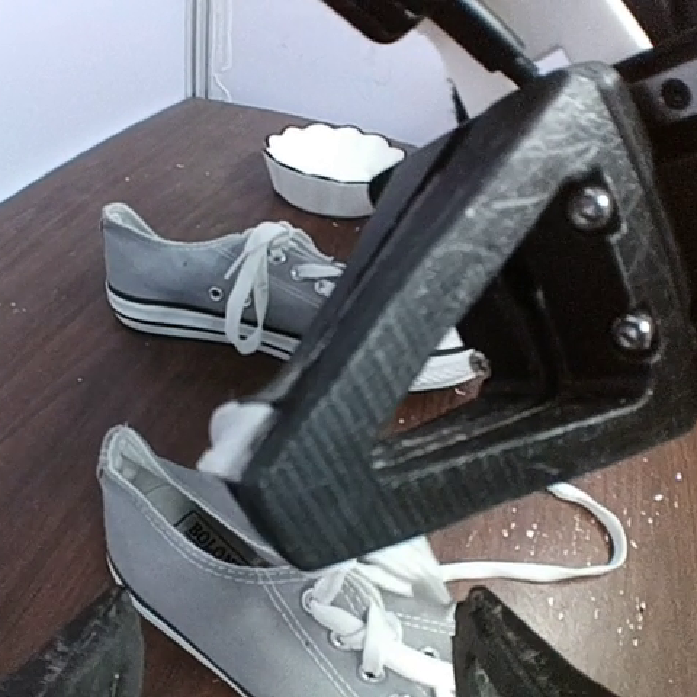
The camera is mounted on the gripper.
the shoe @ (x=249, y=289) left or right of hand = left
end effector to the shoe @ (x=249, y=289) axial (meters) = 0.188
